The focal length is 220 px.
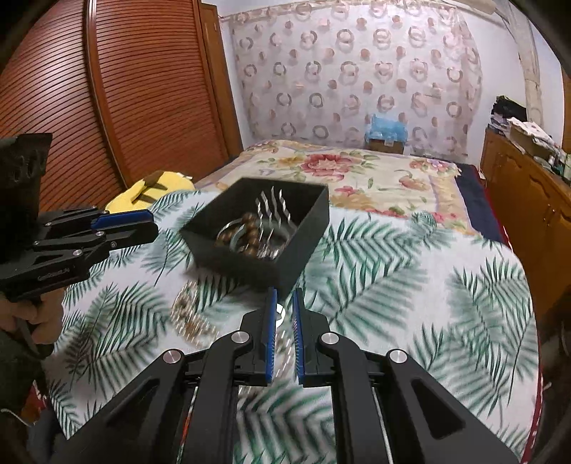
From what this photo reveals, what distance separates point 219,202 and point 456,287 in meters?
0.296

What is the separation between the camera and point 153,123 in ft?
2.606

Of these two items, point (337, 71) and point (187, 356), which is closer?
point (187, 356)

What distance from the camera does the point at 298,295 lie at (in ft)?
0.380

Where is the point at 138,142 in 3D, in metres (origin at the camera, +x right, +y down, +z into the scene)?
(-0.650, -0.439, 0.750)

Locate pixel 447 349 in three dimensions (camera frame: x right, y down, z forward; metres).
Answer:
(0.142, 0.094, 0.134)

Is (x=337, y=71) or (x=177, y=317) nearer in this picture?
(x=177, y=317)

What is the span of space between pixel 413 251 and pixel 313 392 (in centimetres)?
18.4

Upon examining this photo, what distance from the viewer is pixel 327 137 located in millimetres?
1919

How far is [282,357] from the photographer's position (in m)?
0.163

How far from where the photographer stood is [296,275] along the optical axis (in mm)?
216

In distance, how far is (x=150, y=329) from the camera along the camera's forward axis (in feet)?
0.635

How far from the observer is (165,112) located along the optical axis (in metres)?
0.832

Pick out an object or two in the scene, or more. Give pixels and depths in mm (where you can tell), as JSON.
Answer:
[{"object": "brown bead bracelet", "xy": [246, 228]}, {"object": "palm-leaf cloth", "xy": [410, 286], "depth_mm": 192}]

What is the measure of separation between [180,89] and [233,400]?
1.281 metres

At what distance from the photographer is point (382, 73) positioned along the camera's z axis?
4.308 ft

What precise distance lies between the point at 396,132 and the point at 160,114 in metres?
1.749

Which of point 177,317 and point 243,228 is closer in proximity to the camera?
point 177,317
